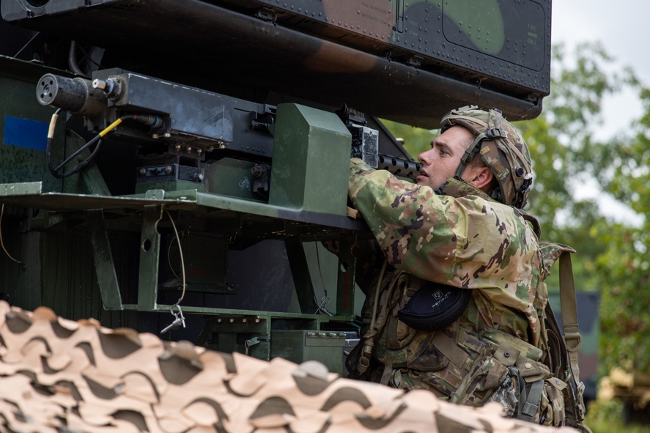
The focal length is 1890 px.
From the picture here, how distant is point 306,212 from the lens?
7879 mm

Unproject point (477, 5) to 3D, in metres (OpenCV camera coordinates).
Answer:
(0.84, -1.16, 10.41)

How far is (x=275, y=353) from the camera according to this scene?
8314 mm

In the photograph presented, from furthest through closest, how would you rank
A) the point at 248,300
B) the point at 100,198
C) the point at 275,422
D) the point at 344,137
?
the point at 248,300 > the point at 344,137 > the point at 100,198 > the point at 275,422

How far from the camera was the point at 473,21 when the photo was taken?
1032 centimetres

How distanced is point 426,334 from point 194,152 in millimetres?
1913

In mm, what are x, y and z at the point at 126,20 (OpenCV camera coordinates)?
(-781, -770, 7447)

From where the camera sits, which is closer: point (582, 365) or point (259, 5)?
point (259, 5)

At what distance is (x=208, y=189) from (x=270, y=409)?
7.62ft

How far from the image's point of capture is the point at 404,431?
5.62 meters

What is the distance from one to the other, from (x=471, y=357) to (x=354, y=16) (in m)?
1.69

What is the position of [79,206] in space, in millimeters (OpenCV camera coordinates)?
(-960, -40, 7402)

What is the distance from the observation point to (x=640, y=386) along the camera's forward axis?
3313 cm

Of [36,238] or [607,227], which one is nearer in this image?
[36,238]

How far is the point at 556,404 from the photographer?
30.6ft

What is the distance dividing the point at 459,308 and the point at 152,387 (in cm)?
308

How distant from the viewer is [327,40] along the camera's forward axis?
8.74 metres

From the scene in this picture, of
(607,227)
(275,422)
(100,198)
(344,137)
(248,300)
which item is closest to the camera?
(275,422)

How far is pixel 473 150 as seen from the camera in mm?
9469

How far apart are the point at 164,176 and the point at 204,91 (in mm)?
375

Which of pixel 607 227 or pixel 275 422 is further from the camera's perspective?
pixel 607 227

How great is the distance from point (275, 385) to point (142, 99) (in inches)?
67.6

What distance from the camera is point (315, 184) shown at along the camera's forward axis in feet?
26.2
